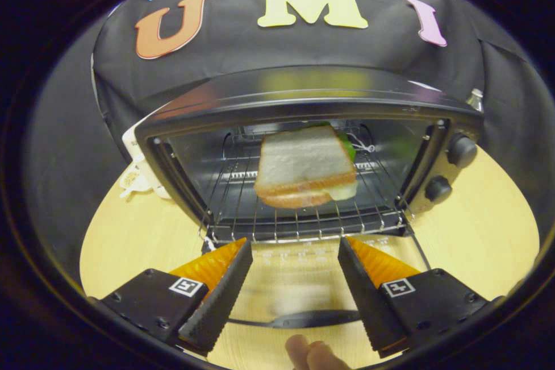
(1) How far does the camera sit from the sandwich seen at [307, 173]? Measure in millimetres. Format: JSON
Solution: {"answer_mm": 175}
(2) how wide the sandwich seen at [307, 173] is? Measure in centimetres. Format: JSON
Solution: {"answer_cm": 9.8}
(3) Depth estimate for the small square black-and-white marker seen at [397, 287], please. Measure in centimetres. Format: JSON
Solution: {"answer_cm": 6.2}
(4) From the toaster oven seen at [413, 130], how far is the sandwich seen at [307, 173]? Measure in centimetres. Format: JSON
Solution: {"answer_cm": 12.0}
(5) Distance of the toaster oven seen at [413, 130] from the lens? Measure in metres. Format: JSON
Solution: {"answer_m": 0.158}
